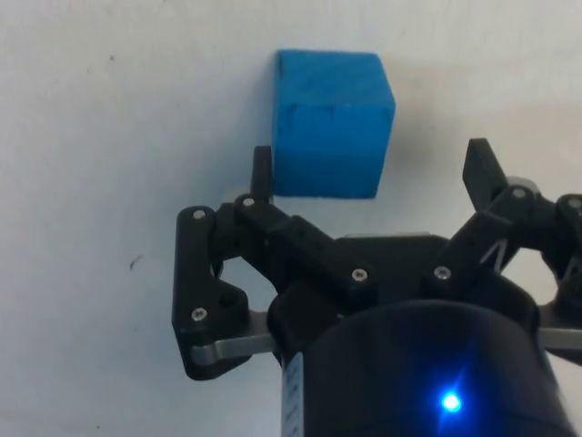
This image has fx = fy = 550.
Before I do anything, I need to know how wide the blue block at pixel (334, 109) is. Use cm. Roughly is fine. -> 5 centimeters.
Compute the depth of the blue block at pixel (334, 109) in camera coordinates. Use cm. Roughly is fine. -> 23 centimeters.
